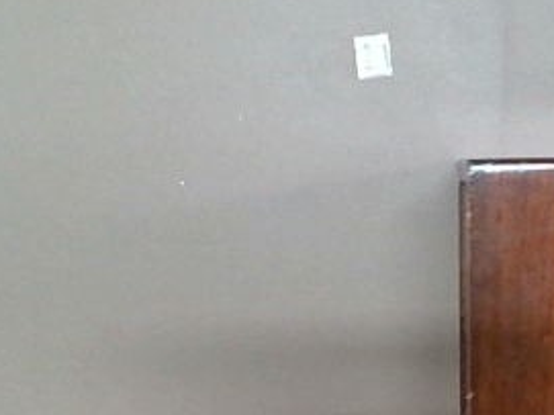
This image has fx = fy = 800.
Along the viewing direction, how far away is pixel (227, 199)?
About 602 mm
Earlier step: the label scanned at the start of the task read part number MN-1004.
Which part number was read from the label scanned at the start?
The part number read from the label was MN-1004.
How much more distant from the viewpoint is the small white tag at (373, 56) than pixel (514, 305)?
About 216 mm
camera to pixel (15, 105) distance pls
About 629 mm
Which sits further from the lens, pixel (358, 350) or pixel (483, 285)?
Pixel (358, 350)
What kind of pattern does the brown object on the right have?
A wood grain pattern
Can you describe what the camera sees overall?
The view is mostly a plain grey surface with a small white square stuck or lying on it near the top. A reddish-brown, glossy wooden object with a squared corner comes in from the right edge.
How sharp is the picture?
Rather soft and slightly grainy
